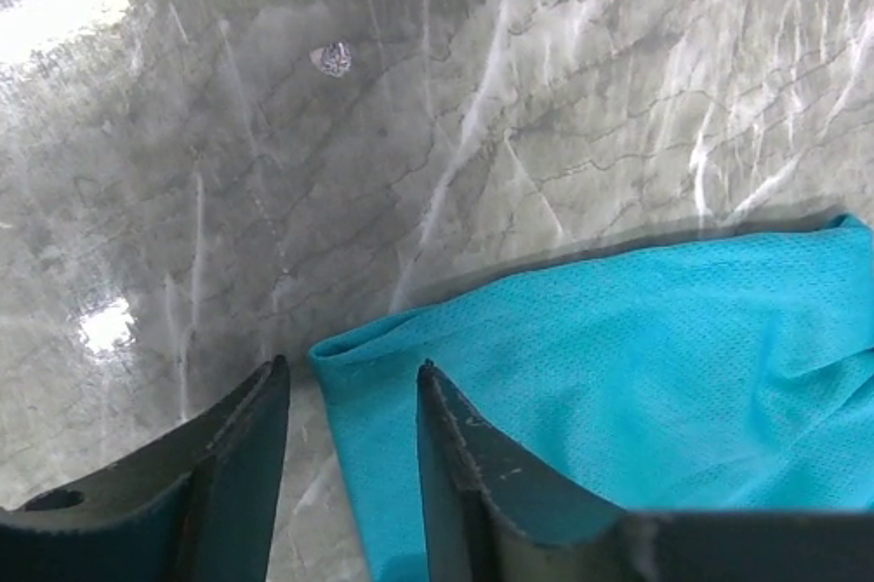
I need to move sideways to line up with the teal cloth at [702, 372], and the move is 89 mm right.
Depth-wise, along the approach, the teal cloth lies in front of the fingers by 16 mm.
